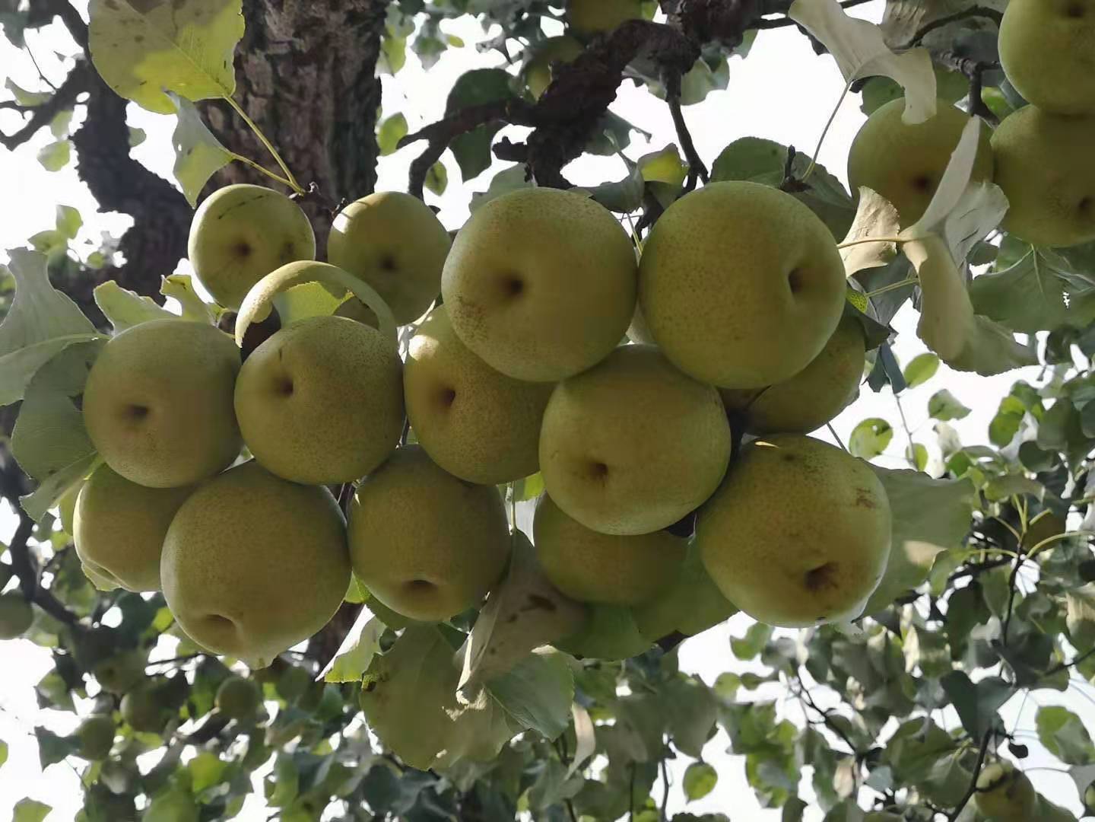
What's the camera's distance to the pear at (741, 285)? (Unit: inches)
20.0 inches
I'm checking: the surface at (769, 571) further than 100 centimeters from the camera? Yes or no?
no
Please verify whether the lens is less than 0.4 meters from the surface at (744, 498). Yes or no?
no
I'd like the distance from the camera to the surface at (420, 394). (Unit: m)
0.569 meters
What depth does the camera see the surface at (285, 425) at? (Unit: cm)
56.8 centimeters
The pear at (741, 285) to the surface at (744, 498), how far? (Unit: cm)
8.4 centimeters
